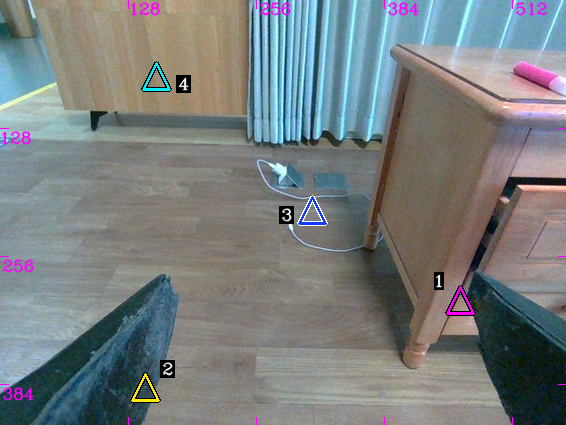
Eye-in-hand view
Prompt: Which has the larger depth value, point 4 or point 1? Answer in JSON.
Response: {"answer": "point 4"}

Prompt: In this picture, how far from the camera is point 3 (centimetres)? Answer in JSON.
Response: {"answer_cm": 116.3}

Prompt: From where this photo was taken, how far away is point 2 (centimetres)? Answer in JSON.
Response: {"answer_cm": 8.2}

